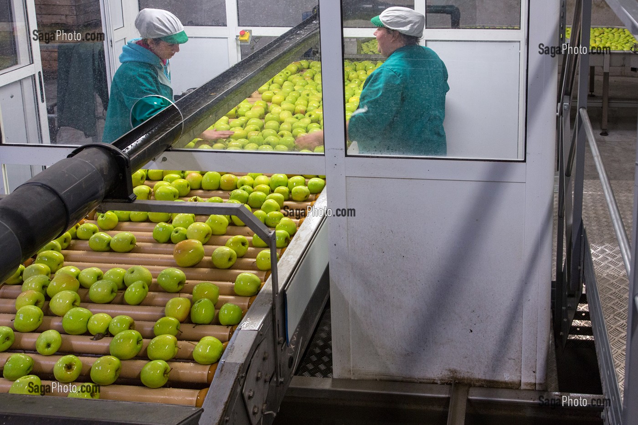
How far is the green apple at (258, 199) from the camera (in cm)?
284.6
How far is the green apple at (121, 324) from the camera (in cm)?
208.8
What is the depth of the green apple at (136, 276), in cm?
233.2
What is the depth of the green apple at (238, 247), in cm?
251.0
